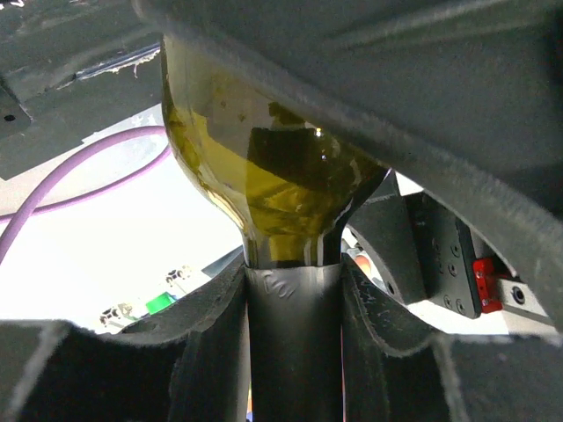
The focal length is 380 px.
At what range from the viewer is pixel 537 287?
0.065 m

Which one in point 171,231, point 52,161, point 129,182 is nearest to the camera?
point 52,161

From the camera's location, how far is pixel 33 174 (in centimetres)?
33.9

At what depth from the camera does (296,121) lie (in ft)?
0.289

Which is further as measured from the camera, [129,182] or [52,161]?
[129,182]

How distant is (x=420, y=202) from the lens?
158 millimetres

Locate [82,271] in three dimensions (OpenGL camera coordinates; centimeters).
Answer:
(-25.6, -7.8, -51.1)

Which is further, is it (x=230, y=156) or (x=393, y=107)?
(x=230, y=156)

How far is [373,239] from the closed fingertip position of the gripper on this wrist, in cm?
3.5

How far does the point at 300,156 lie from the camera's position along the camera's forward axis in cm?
9.1

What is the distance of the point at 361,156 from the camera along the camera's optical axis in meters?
0.096

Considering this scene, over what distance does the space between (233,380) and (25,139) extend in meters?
0.295

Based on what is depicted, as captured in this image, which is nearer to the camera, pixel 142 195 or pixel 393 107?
pixel 393 107

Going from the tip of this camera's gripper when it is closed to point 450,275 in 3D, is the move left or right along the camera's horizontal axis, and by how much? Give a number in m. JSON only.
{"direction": "right", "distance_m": 0.058}

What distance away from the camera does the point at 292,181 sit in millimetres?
93

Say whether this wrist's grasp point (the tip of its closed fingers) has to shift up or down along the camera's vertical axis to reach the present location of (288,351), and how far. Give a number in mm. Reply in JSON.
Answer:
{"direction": "down", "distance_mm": 20}

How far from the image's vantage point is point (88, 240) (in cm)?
46.4

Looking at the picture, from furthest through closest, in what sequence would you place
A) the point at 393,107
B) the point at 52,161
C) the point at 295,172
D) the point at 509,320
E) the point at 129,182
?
the point at 129,182 → the point at 52,161 → the point at 509,320 → the point at 295,172 → the point at 393,107

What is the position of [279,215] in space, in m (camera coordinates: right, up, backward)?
(0.000, -0.001, -0.099)

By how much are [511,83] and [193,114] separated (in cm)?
6.9

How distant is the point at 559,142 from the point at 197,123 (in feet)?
0.253

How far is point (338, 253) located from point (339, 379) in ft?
0.119

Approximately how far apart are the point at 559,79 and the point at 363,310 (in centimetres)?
6.0

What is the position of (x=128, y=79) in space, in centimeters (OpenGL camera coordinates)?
(-12.1, 10.5, -31.4)

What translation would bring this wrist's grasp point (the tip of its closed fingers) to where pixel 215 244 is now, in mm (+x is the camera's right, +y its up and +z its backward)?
(-125, -44, -558)

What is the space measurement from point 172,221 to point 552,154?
20.28 inches

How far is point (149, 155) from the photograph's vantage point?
40.3 cm
